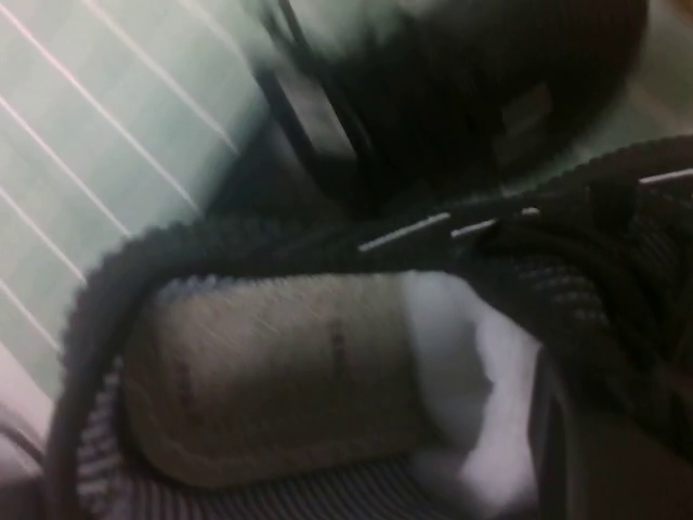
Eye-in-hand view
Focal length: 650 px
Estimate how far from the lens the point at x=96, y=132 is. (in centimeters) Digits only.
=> 39.6
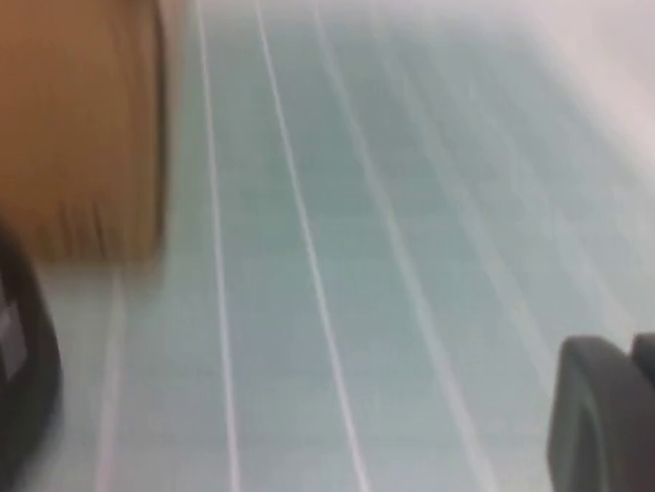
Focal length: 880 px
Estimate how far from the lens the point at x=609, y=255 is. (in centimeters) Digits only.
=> 49.3
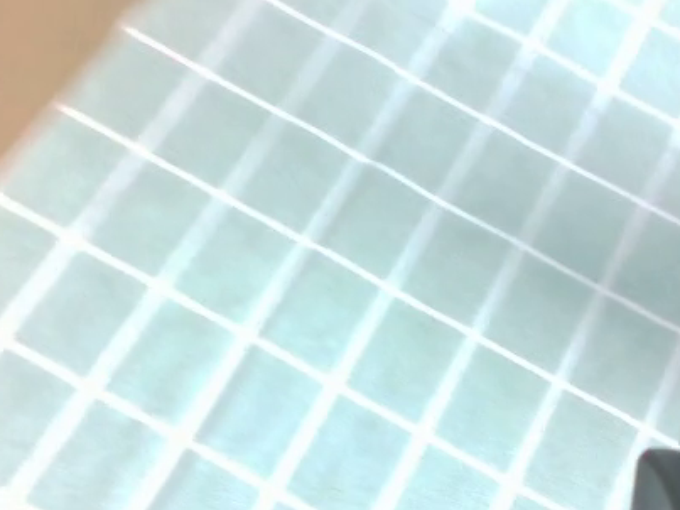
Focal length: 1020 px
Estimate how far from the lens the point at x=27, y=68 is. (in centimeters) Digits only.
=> 36.8
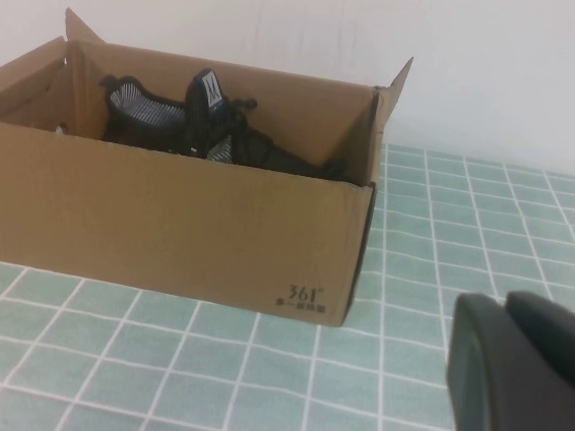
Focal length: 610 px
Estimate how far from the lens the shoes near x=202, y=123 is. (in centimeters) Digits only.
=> 54.3
